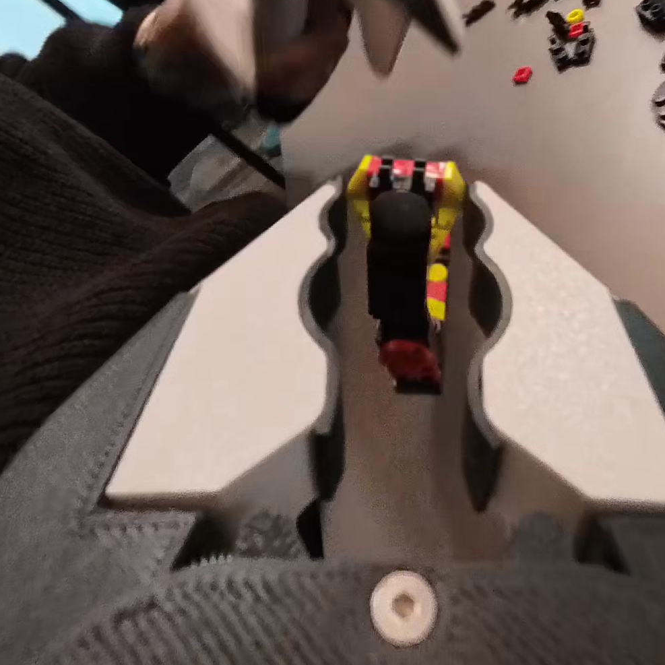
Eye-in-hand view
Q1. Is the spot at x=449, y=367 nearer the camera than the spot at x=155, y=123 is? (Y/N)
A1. Y.

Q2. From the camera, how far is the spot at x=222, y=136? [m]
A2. Approx. 0.420 m.

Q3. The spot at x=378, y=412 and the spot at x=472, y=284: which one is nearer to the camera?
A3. The spot at x=472, y=284.

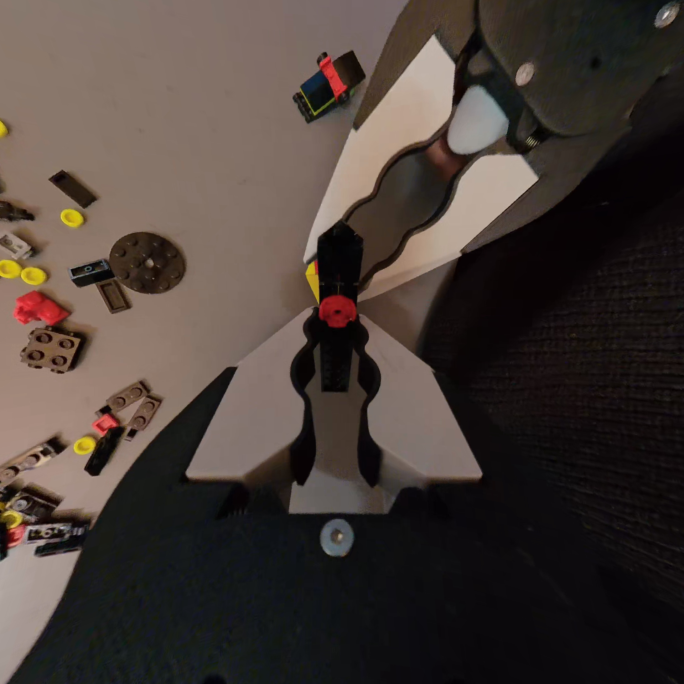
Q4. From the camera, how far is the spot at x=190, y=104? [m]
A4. Approx. 0.161 m.

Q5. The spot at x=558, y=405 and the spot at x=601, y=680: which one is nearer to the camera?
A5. The spot at x=601, y=680.

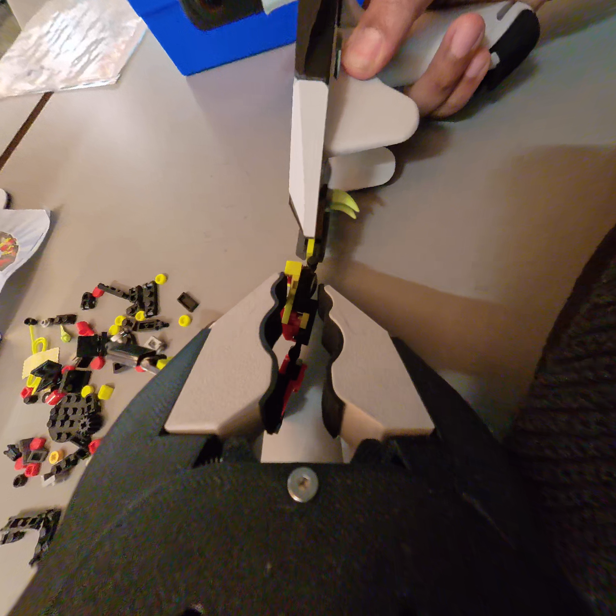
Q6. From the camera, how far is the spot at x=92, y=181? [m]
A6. Approx. 0.261 m.

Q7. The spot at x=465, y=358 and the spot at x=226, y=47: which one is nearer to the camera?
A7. The spot at x=465, y=358.

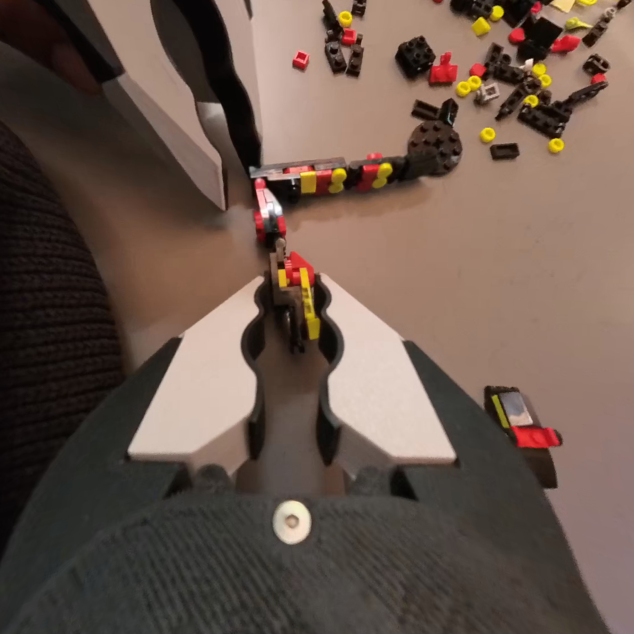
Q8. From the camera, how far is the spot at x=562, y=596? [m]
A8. Approx. 0.050 m.

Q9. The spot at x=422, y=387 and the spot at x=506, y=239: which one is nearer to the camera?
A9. The spot at x=422, y=387.

